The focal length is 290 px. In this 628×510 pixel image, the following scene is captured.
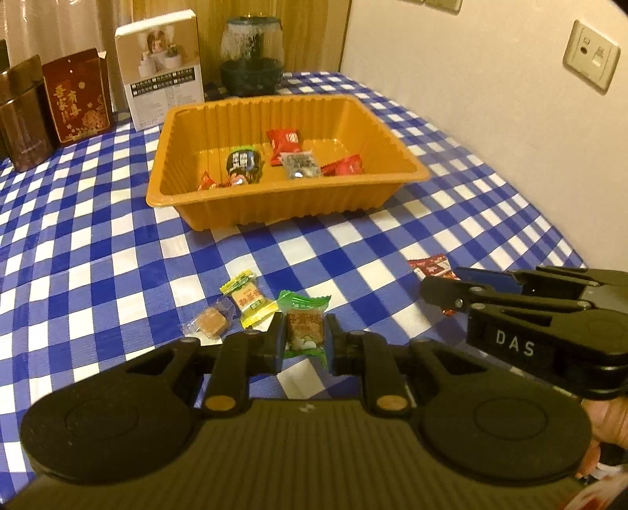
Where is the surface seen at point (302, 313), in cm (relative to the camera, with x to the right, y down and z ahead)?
(-0.2, 3.4, 15.2)

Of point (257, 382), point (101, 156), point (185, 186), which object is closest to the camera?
point (257, 382)

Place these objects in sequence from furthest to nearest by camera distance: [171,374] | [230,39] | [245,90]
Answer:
[245,90] → [230,39] → [171,374]

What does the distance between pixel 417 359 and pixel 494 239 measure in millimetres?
317

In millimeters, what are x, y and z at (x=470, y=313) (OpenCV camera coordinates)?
(75, 30, 117)

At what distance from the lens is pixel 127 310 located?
8.55 inches

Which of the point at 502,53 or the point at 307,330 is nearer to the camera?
the point at 307,330

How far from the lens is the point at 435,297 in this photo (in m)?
0.171

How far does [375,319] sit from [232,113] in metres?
0.315

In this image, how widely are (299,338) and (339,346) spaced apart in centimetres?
4.9

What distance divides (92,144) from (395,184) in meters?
0.485

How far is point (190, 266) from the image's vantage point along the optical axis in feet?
0.844

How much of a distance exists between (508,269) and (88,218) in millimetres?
504

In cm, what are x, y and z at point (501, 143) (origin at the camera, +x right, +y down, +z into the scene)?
(34.0, -18.3, 40.4)

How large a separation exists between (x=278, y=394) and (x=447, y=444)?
0.171m

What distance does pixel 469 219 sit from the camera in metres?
0.339

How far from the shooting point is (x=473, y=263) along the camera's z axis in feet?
0.946

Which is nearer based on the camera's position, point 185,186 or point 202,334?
point 202,334

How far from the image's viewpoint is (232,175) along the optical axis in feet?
0.987

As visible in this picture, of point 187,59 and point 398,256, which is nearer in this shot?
point 398,256

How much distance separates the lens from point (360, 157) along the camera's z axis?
345mm

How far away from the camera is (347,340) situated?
0.102m

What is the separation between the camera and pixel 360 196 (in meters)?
0.296
